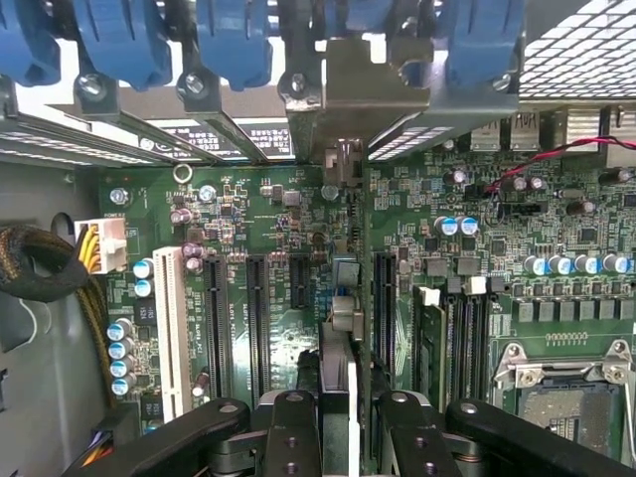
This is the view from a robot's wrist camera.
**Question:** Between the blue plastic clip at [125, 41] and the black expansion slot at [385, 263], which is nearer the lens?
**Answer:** blue plastic clip

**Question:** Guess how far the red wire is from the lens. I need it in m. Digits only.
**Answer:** 0.148

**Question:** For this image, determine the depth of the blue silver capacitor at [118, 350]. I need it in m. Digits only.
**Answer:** 0.185

